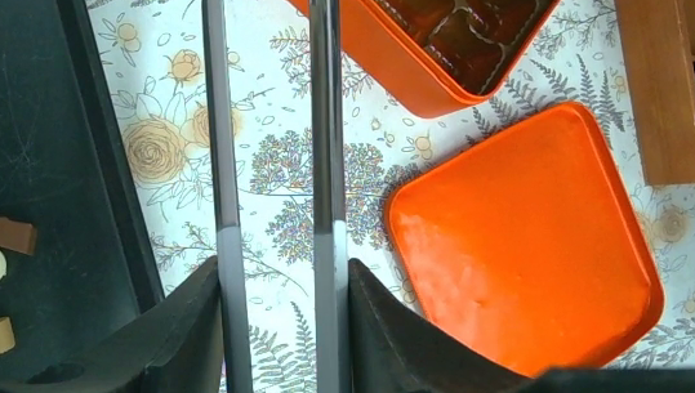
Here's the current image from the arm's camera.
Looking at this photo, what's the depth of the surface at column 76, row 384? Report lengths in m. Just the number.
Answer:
0.066
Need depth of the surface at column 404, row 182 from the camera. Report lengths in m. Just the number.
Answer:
0.378
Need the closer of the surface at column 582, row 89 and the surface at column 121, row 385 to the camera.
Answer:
surface at column 121, row 385
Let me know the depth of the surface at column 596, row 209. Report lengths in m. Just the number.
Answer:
0.434
